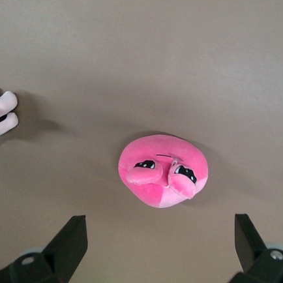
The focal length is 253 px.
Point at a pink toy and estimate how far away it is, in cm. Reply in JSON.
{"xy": [163, 170], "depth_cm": 45.8}
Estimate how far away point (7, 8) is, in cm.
58.9
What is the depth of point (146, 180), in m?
0.411
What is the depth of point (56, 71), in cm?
60.2
